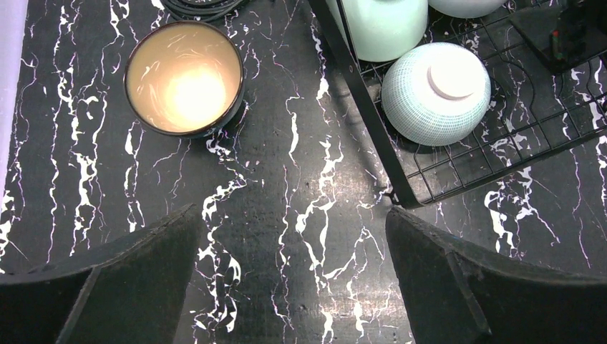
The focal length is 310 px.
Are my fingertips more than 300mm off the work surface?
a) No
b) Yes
a
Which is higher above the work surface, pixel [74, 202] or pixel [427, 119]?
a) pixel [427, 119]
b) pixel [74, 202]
a
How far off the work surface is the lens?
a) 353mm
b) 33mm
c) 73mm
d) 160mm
a
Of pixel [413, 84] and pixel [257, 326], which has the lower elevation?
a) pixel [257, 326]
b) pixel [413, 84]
a
